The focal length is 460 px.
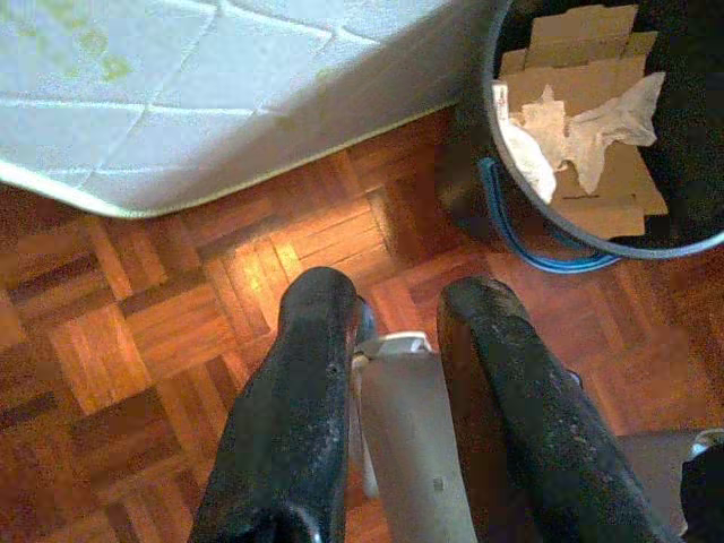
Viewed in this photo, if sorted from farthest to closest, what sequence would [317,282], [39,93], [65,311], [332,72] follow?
[65,311] > [332,72] > [39,93] > [317,282]

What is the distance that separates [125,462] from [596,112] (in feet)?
2.449

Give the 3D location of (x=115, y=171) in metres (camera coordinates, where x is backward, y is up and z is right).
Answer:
(-0.411, 0.095, -0.226)

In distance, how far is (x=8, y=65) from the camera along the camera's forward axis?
0.789 ft

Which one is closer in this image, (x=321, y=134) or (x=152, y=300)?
(x=321, y=134)

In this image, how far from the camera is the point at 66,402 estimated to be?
614mm

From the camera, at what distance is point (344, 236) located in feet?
2.101

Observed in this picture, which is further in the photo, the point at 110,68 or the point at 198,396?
the point at 198,396

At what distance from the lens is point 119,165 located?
40.3cm

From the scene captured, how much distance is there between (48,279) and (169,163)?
12.48 inches

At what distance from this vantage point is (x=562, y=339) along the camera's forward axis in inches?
25.92

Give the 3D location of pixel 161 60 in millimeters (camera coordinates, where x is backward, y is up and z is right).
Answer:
(-288, 138, -130)

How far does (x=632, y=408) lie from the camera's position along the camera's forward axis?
0.662 meters

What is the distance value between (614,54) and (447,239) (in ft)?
0.969

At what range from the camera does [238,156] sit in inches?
19.67

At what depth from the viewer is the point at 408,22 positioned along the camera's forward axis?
0.371 meters

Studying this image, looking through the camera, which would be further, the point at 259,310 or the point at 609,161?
the point at 259,310

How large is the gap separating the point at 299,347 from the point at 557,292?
2.167ft

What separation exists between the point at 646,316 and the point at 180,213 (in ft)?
2.272

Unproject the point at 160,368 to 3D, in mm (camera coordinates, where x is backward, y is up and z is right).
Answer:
(-623, -129, -281)

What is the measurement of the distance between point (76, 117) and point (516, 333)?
1.125 feet

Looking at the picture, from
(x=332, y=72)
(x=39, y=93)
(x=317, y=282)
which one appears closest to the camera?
(x=317, y=282)

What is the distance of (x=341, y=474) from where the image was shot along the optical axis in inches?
2.26
